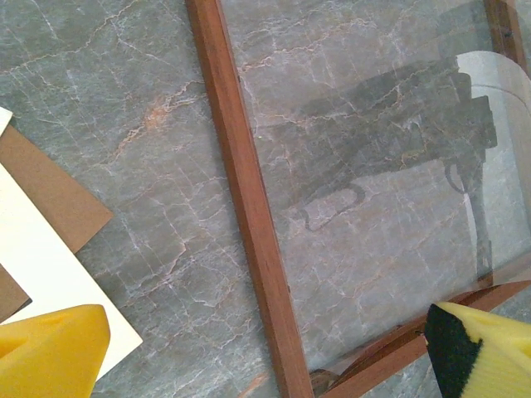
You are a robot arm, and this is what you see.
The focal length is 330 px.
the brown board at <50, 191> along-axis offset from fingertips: 2.8 inches.
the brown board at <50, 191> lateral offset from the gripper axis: 4.1 inches to the left.
